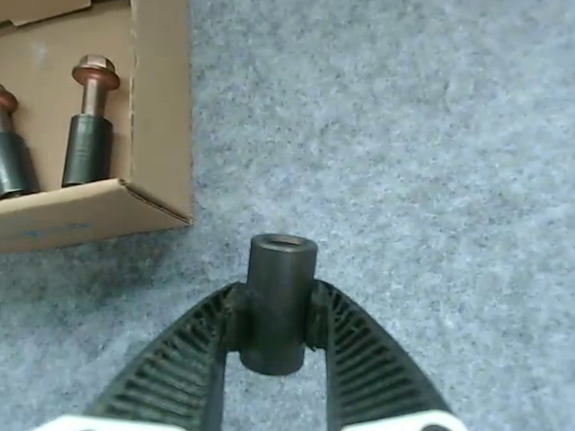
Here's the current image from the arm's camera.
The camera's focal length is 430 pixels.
<question>distance the short black metal sleeve at (279, 268) and the spot at pixel (567, 261)
(Unit: centimetres)</question>
<answer>~11.2 cm</answer>
<question>So how far away from us is the short black metal sleeve at (279, 268) in this picture, in centimetres?</question>
<answer>~11.5 cm</answer>
<question>How much distance separates the camera from the spot at pixel (294, 124), in centimetres?</question>
<answer>~19.6 cm</answer>
<question>please estimate depth for the spot at pixel (126, 90)
(Unit: centimetres)</question>
<answer>~22.1 cm</answer>
<question>In this image, is the spot at pixel (292, 54) over 8 cm away from the camera?</question>
<answer>yes</answer>
